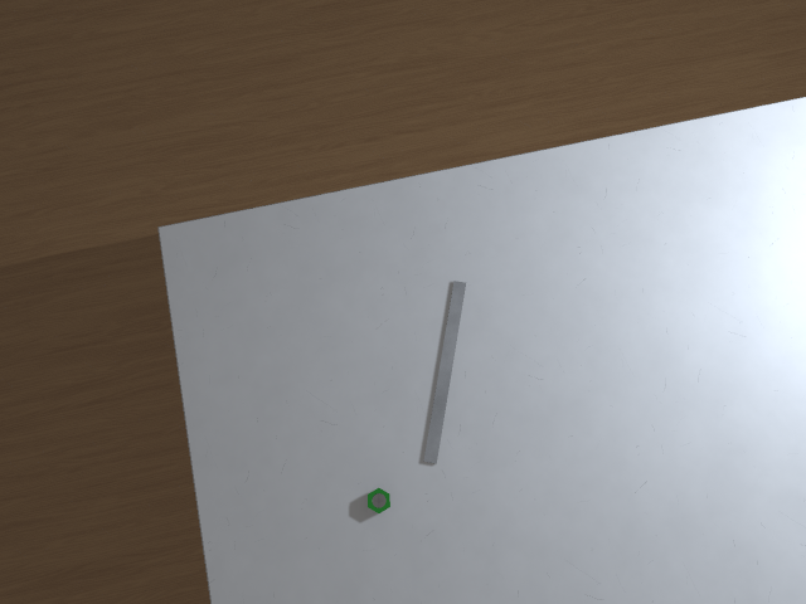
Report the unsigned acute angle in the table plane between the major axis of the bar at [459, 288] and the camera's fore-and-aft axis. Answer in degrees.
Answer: About 11 degrees.
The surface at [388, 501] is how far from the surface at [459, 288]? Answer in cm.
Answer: About 28 centimetres.
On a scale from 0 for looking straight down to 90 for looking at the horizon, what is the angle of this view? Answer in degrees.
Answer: About 15 degrees.
